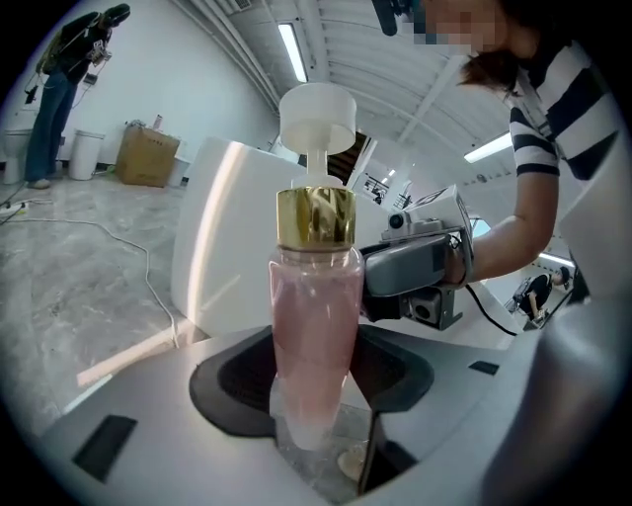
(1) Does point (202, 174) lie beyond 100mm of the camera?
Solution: yes
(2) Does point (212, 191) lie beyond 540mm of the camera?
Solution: no
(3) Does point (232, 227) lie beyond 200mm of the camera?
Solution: yes
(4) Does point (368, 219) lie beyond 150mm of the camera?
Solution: yes
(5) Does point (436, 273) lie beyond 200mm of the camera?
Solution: no
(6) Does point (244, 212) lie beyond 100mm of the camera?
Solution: yes
